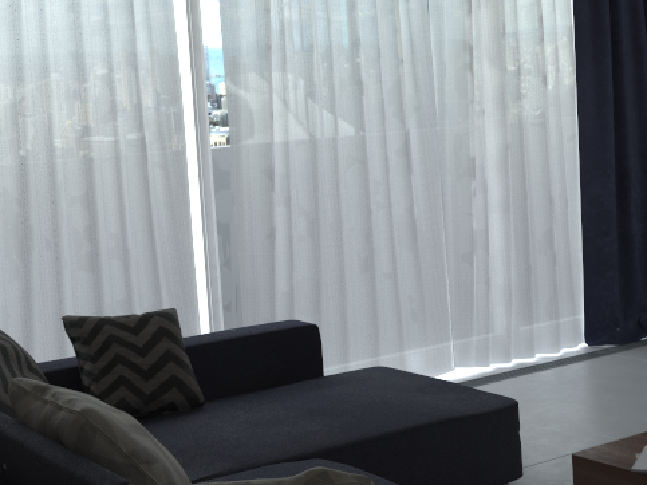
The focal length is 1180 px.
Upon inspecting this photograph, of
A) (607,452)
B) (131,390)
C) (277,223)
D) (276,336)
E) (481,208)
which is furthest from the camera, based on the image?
(481,208)

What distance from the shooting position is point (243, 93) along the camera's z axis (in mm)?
5014

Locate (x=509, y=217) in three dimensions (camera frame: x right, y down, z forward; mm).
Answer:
(907, -123, 5780)

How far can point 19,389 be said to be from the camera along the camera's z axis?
2857 millimetres

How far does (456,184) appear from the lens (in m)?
5.66

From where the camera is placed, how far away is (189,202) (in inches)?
193

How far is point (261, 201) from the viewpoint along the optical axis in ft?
16.5

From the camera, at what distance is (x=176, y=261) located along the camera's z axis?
490 centimetres

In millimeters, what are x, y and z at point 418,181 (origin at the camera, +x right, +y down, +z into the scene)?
(444, -286, 5522)

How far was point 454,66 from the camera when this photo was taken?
18.4 feet

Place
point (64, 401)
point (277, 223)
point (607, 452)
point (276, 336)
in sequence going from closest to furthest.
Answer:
point (64, 401) → point (607, 452) → point (276, 336) → point (277, 223)

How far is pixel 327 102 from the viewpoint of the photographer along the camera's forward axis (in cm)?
521

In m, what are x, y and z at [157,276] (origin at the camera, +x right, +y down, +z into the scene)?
(-0.67, 0.14, 4.81)

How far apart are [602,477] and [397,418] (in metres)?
0.84

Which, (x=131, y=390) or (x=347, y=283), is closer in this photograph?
(x=131, y=390)

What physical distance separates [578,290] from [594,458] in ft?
10.2

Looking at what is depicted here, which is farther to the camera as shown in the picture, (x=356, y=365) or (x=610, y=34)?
(x=610, y=34)

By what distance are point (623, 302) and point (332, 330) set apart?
1.86m

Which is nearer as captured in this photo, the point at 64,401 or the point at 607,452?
the point at 64,401

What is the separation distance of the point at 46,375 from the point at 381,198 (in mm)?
1986

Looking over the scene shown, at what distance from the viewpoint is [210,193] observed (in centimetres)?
505

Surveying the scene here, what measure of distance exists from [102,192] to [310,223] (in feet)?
3.09

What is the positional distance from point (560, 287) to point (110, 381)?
2897mm
